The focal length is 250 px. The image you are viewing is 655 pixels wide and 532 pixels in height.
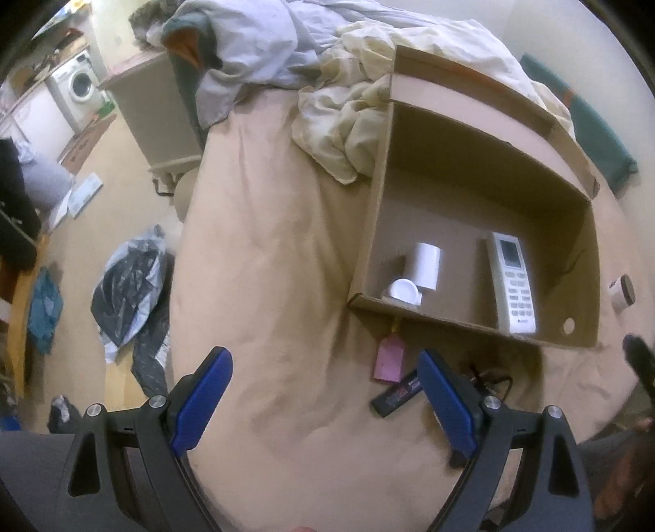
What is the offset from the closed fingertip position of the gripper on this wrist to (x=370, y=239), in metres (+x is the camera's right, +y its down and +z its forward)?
(0.029, -0.059, 0.028)

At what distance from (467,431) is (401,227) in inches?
9.26

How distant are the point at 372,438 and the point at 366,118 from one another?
0.34 metres

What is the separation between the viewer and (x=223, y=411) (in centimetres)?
19.2

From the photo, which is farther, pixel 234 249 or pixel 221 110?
pixel 221 110

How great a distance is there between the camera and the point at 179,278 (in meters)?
0.25

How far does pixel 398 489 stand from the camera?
169 mm

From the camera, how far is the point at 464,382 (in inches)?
3.08

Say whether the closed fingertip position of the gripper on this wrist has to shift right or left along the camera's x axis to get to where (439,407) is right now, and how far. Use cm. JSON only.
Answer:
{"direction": "right", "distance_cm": 4.4}

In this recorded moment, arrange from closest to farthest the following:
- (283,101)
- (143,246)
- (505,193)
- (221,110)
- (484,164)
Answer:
(484,164), (505,193), (221,110), (283,101), (143,246)

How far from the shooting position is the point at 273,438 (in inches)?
7.32

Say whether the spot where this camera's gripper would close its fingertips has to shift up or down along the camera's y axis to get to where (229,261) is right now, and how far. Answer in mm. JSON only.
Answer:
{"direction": "up", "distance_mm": 53}

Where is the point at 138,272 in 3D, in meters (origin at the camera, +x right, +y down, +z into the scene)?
(-0.516, -0.017, 0.562)

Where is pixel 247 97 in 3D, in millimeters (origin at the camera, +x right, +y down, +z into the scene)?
(-148, -347, 377)

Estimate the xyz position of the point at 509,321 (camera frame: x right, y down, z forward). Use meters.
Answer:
(0.188, 0.043, 0.204)

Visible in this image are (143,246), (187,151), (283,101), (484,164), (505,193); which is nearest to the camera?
(484,164)

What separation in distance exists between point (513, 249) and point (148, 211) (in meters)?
1.15

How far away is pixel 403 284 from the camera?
208mm

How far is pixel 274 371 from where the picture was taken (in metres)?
0.21

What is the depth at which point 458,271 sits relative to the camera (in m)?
0.25

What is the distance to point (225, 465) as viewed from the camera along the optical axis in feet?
0.56

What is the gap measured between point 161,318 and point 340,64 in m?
0.65

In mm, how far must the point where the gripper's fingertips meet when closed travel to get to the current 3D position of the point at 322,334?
97

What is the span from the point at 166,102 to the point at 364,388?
83.0cm

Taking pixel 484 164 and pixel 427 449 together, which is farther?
pixel 484 164

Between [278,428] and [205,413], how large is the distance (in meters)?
0.14

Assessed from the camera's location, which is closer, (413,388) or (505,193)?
(413,388)
